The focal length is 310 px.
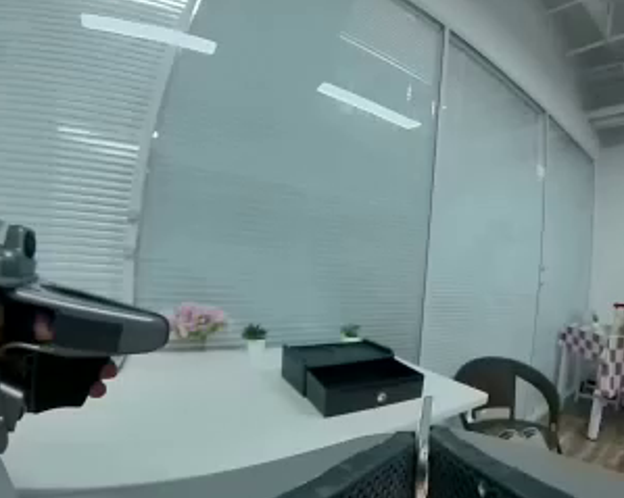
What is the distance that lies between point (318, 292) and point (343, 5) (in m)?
1.16

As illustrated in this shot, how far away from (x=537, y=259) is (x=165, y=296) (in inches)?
80.86

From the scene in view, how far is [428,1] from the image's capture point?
1343 millimetres

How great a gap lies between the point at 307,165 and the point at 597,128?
3072mm

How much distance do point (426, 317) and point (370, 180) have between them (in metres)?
0.64

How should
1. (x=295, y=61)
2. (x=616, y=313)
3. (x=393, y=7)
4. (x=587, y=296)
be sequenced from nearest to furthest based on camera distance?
(x=295, y=61) → (x=393, y=7) → (x=616, y=313) → (x=587, y=296)

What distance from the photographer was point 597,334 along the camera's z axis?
56.69 inches

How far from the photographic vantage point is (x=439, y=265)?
52.51 inches

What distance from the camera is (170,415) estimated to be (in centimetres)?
51.6

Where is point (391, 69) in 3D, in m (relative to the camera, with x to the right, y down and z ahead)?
(0.298, -0.781, 1.257)

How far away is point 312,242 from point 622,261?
2872 millimetres

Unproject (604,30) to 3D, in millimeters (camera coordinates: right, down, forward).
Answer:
(2227, -1984, 1634)

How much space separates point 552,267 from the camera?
181.6cm

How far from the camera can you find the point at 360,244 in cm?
117.9

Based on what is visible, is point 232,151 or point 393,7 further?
point 393,7

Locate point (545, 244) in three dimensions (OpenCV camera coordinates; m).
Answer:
(1.584, -0.061, 1.777)

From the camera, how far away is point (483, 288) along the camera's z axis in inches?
57.97

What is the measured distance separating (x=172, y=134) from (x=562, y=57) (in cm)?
303.4

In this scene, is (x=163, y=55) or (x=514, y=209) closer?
(x=163, y=55)

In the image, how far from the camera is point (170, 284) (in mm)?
927

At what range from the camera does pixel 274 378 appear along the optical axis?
2.457ft

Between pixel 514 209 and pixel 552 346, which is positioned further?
pixel 552 346

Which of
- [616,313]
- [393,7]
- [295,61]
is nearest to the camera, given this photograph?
[295,61]
